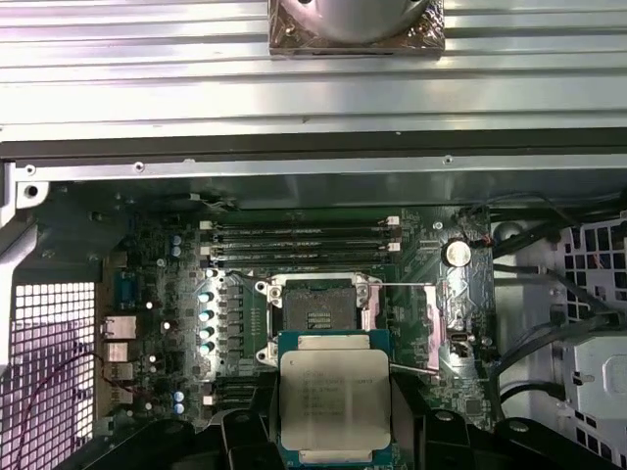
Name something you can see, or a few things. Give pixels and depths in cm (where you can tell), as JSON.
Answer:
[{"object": "green board", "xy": [158, 295], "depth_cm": 31.8}, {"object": "cpu", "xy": [333, 397], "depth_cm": 15.2}, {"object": "thin locking lever", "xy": [416, 370]}]

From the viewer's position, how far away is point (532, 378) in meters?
0.322

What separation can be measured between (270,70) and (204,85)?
0.207ft

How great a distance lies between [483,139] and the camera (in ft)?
0.567

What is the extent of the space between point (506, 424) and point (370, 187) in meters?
0.170

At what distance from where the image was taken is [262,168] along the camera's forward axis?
0.173 meters

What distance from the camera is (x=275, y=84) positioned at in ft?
1.172

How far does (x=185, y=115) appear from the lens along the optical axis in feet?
1.166

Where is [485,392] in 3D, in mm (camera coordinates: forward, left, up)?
(310, -140, -123)

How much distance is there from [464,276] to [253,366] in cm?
18.7

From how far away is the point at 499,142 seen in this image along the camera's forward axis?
17.3cm

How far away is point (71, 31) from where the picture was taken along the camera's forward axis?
358 mm

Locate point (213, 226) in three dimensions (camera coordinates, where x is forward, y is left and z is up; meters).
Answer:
(0.309, 0.078, 0.010)

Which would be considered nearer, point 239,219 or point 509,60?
point 239,219

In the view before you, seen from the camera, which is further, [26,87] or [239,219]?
[26,87]

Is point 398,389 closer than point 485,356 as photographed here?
Yes

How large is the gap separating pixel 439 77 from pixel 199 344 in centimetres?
31.6

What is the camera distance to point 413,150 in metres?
0.173
